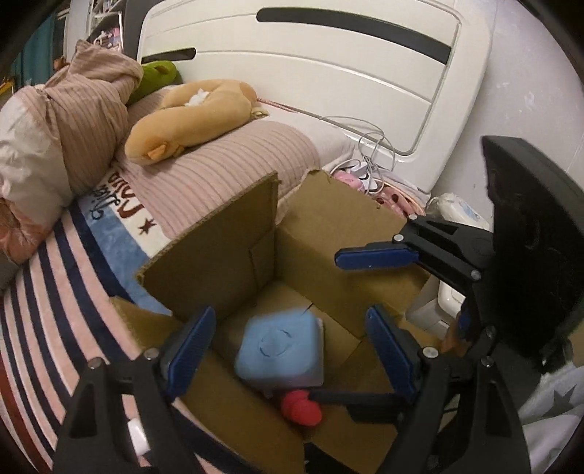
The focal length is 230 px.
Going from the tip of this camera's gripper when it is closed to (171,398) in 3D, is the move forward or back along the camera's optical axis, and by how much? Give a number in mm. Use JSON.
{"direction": "back", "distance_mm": 77}

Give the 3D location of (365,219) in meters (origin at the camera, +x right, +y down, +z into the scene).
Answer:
(0.063, -0.023, 0.183)

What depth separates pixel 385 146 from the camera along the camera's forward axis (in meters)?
0.468

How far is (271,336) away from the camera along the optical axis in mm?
222

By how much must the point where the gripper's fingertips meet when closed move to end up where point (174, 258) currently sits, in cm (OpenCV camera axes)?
(-7.6, -2.7, 0.2)

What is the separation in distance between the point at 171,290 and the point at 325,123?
463 millimetres

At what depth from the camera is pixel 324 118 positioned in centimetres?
50.4

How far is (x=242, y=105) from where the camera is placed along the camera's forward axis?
41.5cm

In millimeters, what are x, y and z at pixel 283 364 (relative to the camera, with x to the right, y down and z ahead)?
(-8, 115, 198)

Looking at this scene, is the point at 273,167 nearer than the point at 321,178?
No

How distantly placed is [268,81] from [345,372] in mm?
690

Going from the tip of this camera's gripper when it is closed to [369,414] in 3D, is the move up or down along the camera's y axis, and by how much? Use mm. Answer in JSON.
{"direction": "down", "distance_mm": 38}

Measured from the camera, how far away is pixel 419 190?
47.3 centimetres

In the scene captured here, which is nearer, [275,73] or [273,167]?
[273,167]

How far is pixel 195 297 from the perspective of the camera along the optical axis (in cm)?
17.9

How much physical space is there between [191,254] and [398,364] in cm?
14.0

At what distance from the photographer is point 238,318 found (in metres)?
0.272

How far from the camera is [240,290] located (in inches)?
9.70

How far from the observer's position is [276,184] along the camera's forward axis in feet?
0.565

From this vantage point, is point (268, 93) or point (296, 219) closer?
point (296, 219)

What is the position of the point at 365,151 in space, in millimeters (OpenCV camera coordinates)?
(183, -234, 494)

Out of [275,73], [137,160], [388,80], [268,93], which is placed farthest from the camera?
[268,93]

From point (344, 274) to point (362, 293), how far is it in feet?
0.082

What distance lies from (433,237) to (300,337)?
157 mm

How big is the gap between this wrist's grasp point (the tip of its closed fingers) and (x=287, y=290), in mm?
170

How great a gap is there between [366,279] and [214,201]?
0.741 feet

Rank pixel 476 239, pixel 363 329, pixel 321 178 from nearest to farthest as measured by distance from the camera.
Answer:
pixel 476 239
pixel 321 178
pixel 363 329
